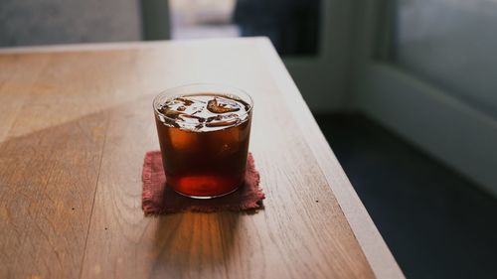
### What's the actual width across the glass of iced coffee at pixel (204, 138)? Round it.
8 cm

### how big is the red fabric coaster at pixel (183, 204) lengthwise
Round it.
10 cm

### I'd like the real length of the glass rim at pixel (187, 85), please. Round it.
9 cm

### Estimate how far from the lens the glass base at pixel (207, 196) is. Round it.
73 cm

### What is the distance between the ice cube at pixel (222, 105) and the glass of iced coffee at pixel (204, 138), measured point to point? Round it.
6 cm

